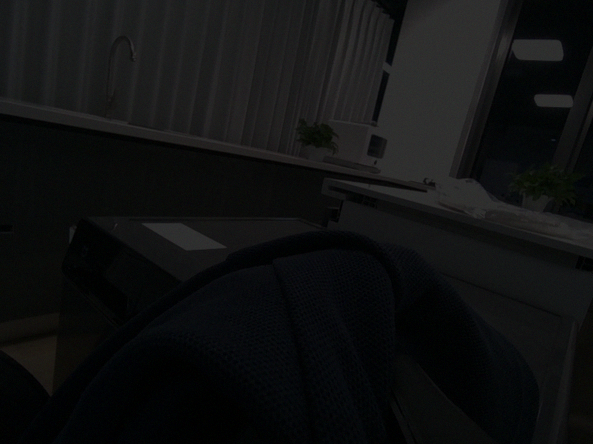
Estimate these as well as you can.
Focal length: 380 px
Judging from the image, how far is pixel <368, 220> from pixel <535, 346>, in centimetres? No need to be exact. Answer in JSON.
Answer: {"estimate_cm": 47}
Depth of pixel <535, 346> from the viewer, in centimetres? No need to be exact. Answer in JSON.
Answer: {"estimate_cm": 49}
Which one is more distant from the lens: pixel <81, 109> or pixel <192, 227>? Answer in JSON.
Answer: {"estimate": "pixel <81, 109>"}
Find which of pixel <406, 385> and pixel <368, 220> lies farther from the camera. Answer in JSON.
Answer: {"estimate": "pixel <368, 220>"}
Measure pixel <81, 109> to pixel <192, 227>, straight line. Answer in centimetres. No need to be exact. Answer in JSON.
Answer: {"estimate_cm": 164}
